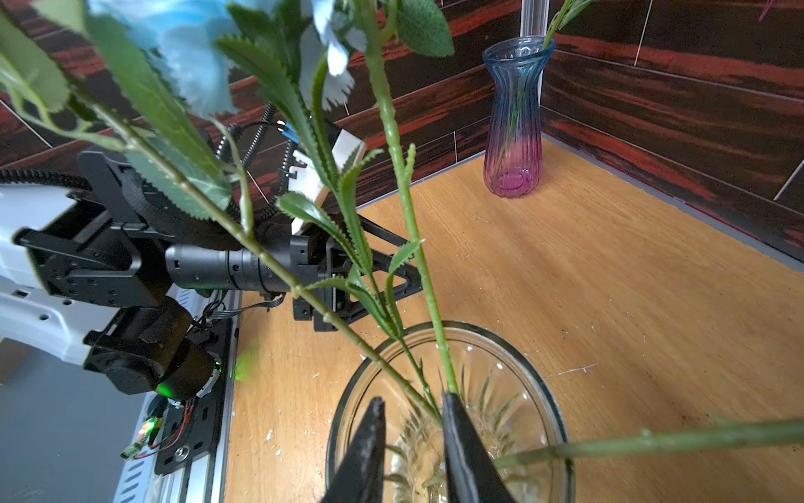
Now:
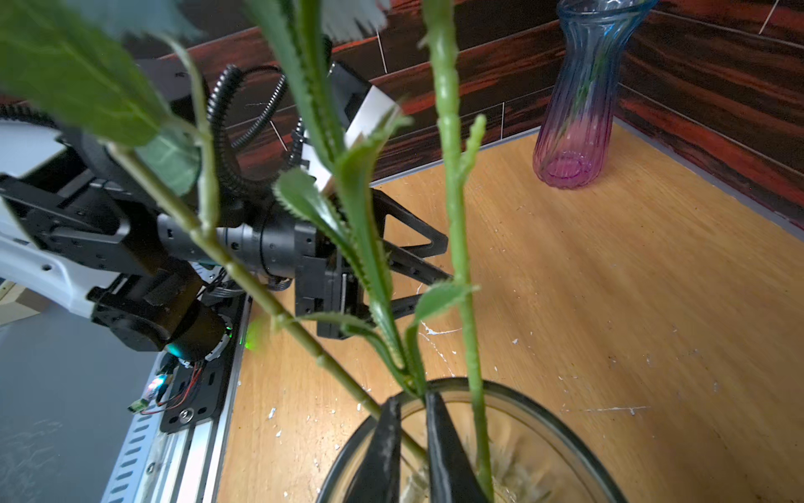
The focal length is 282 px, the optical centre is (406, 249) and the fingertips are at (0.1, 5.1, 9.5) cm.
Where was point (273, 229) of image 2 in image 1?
[269, 249]
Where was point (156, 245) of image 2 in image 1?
[164, 275]
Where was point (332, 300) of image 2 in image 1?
[324, 299]
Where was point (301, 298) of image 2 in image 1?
[298, 301]
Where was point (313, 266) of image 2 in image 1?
[306, 272]
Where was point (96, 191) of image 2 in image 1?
[113, 233]
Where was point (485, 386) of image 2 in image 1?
[444, 325]
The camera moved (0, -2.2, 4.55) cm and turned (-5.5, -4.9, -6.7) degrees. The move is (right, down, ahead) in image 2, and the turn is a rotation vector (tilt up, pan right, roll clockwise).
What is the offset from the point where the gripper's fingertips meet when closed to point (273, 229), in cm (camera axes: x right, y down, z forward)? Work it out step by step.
Match in image 1: (269, 249)
Lens distortion: small
Without the rotation = (269, 249) rotated by (5.5, 4.9, 6.7) degrees = (299, 208)
Parallax in x = 299 - 273 = 26 px
Pixels from centre = 299 - 406 = -107 px
Depth = (focal length · move right - pixels from centre · move ahead) / parallax = (282 · 0 - (-107) · 4.55) / 26 = (0 - (-486.85)) / 26 = 486.85 / 26 = 18.7 cm
Right of the camera = (x - centre x) · depth / focal length = (273 - 406) · 18.7 / 282 = -8.8 cm
Down from the camera = (y - centre y) · depth / focal length = (229 - 249) · 18.7 / 282 = -1.3 cm
From the fingertips = (right, down, depth) - fingertips = (-8.8, -1.3, 18.7) - (0.1, 5.1, 9.5) = (-8.9, -6.4, 9.2) cm
Between the fingers? no
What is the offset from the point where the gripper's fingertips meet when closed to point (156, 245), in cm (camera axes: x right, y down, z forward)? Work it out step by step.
Match in image 1: (164, 275)
Lens distortion: small
Without the rotation = (164, 275) rotated by (5.5, 4.9, 6.7) degrees = (203, 222)
Parallax in x = 203 - 156 = 47 px
Pixels from centre = 203 - 406 = -203 px
Depth = (focal length · move right - pixels from centre · move ahead) / parallax = (282 · 0 - (-203) · 4.55) / 47 = (0 - (-923.65)) / 47 = 923.65 / 47 = 19.7 cm
Right of the camera = (x - centre x) · depth / focal length = (156 - 406) · 19.7 / 282 = -17.5 cm
Down from the camera = (y - centre y) · depth / focal length = (245 - 249) · 19.7 / 282 = -0.3 cm
From the fingertips = (right, down, depth) - fingertips = (-17.5, -0.3, 19.7) - (0.1, 5.1, 9.5) = (-17.6, -5.4, 10.2) cm
Between the fingers? no
